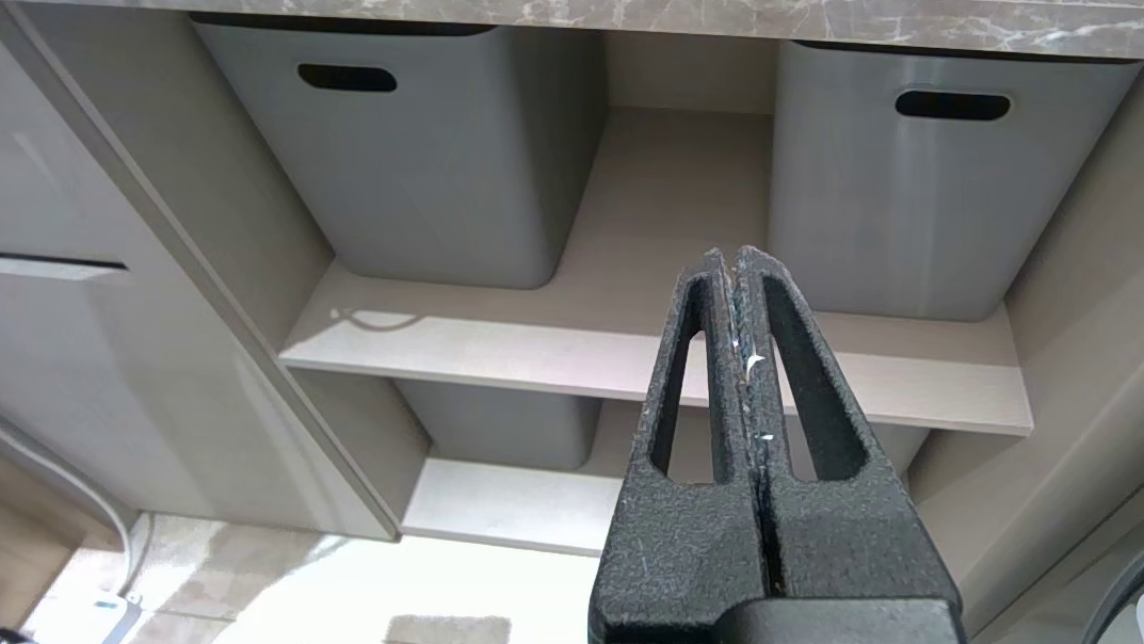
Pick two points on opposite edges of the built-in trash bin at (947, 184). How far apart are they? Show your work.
Actual span ≈ 22.8 cm
Opposite edges: (772, 174), (1064, 191)
Apparent span = √((1064 - 772)² + (191 - 174)²) = 292 px
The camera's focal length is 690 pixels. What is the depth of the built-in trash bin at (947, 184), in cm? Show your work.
Depth = focal length · actual span / apparent span = 690 · 22.8 / 292 = 53.9 cm
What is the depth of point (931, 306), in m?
0.658
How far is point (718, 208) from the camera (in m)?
0.798
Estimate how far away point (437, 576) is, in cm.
96.4
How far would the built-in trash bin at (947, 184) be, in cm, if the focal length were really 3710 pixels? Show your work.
Depth = focal length · actual span / apparent span = 3710 · 22.8 / 292 = 289.7 cm
